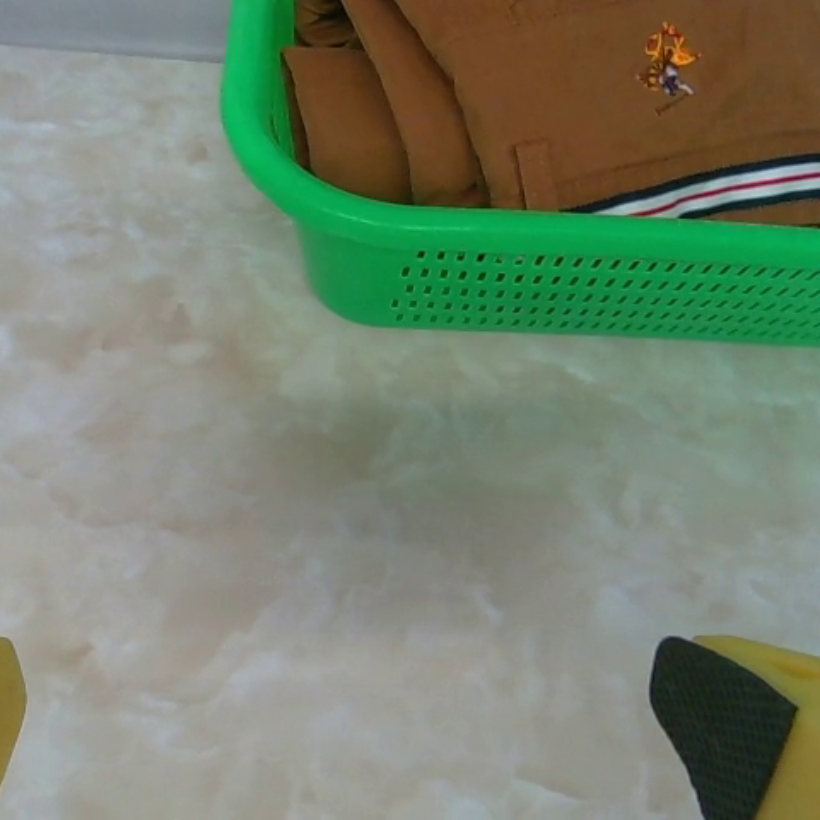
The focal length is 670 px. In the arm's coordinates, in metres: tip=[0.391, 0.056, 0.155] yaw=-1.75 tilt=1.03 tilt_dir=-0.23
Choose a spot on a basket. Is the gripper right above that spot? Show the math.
Basket: at (388, 265)
Going straight down, the gripper lands at: (316, 771)
Gap right in the image ~ 0.022 m
Gap up in the image ~ 0.167 m
Image right, in the arm's axes = (cos(yaw), sin(yaw)) = (cos(-1.75), sin(-1.75)) = (-0.178, -0.984)
Image up, in the arm's axes = (-sin(yaw), cos(yaw)) = (0.984, -0.178)
Move = gap right * image right + gap up * image up = 0.022 * (-0.178, -0.984) + 0.167 * (0.984, -0.178) = (0.160, -0.051) m
Target = tip + move = (0.391, 0.056) + (0.160, -0.051) = (0.551, 0.005) m
Distance to move = sqrt(0.160**2 + (-0.051)**2) = 0.168 m
Lined up (within 0.02 m)? 0.168 >= 0.02, so no
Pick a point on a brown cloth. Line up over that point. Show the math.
Brown cloth: at (721, 111)
Going straight down, the gripper lands at: (316, 771)
Gap right in the image ~ 0.157 m
Gap up in the image ~ 0.230 m
Image right, in the arm's axes = (cos(yaw), sin(yaw)) = (cos(-1.75), sin(-1.75)) = (-0.178, -0.984)
Image up, in the arm's axes = (-sin(yaw), cos(yaw)) = (0.984, -0.178)
Move = gap right * image right + gap up * image up = 0.157 * (-0.178, -0.984) + 0.230 * (0.984, -0.178) = (0.198, -0.195) m
Target = tip + move = (0.391, 0.056) + (0.198, -0.195) = (0.589, -0.139) m
Distance to move = sqrt(0.198**2 + (-0.195)**2) = 0.278 m
Lined up before moving (within 0.02 m)? 0.278 >= 0.02, so no
